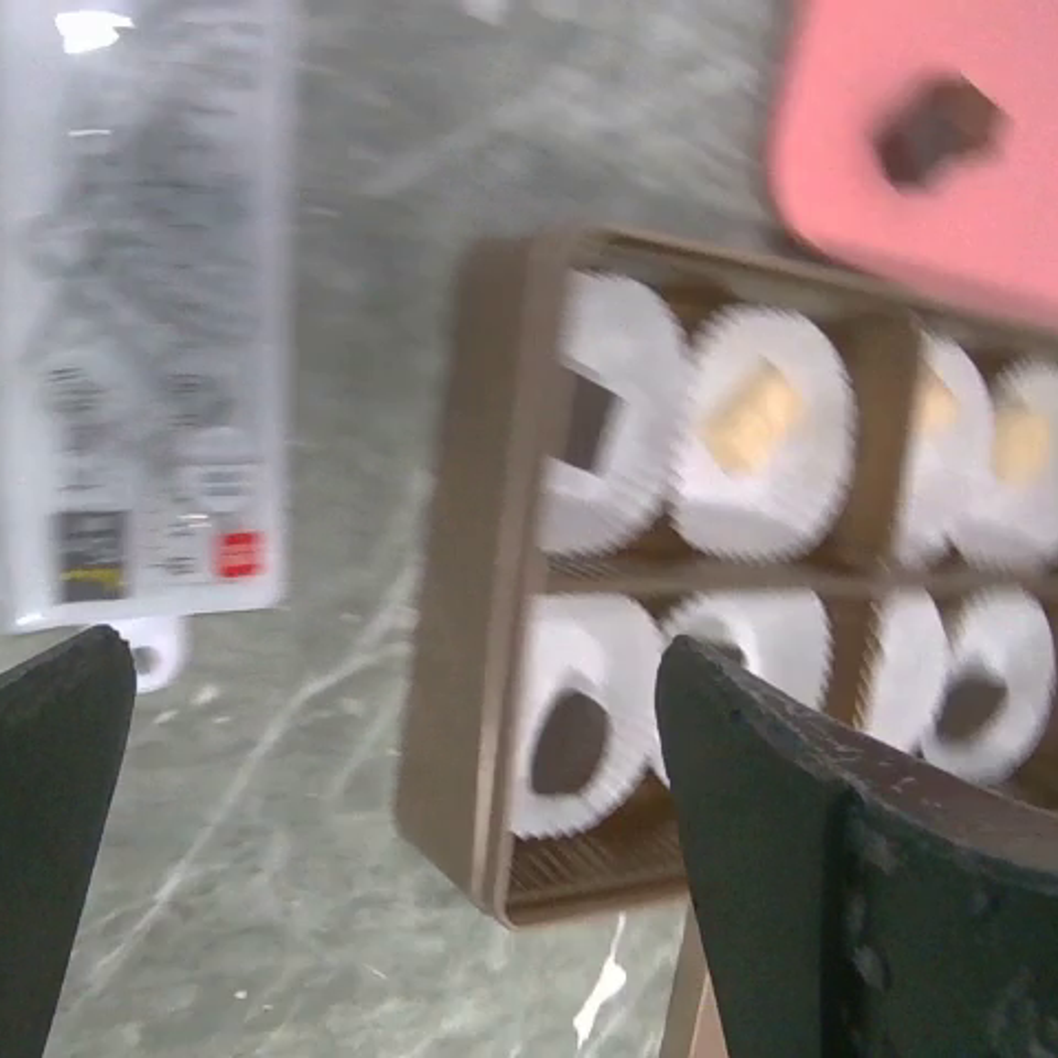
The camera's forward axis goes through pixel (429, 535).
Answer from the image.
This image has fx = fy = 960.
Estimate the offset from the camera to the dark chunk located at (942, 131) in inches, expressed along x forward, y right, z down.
(13.9, 7.6, -6.0)
